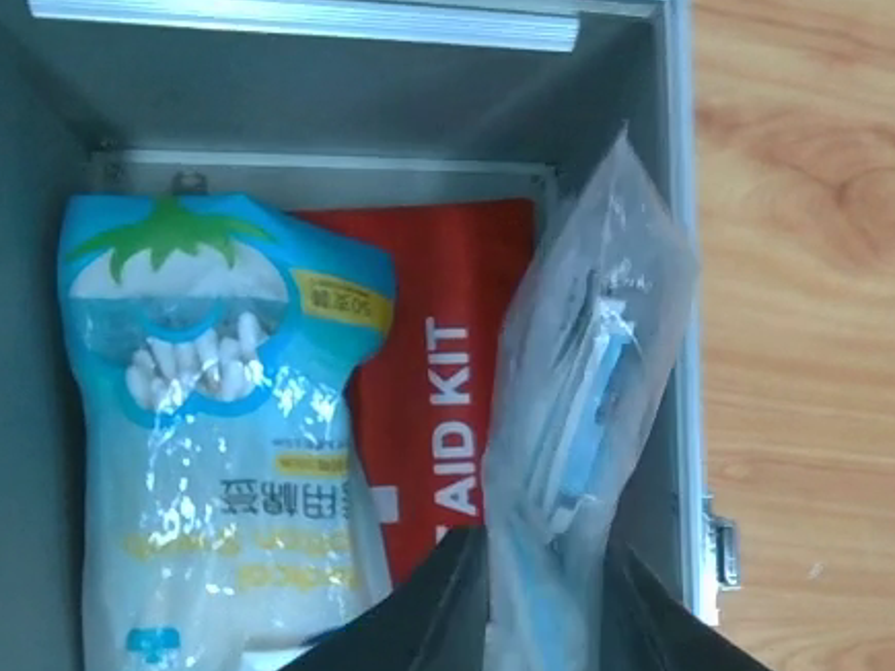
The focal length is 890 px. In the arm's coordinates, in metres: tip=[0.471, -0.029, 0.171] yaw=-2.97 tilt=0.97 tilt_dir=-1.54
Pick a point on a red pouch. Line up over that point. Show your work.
Red pouch: at (457, 248)
Where the gripper would land: (454, 533)
Error right in the image ≈ -0.004 m
Error up in the image ≈ 0.089 m
Image right, in the arm's axes = (cos(yaw), sin(yaw)) = (cos(-2.97), sin(-2.97)) = (-0.985, -0.171)
Image up, in the arm's axes = (-sin(yaw), cos(yaw)) = (0.171, -0.985)
Move = error right × image right + error up × image up = -0.004 × (-0.985, -0.171) + 0.089 × (0.171, -0.985) = (0.019, -0.087) m
Goal = tip + move = (0.471, -0.029) + (0.019, -0.087) = (0.490, -0.116) m
Distance to move = √(0.019² + (-0.087)²) = 0.089 m
Lined up before moving (within 0.02 m)? 0.089 ≥ 0.02, so no
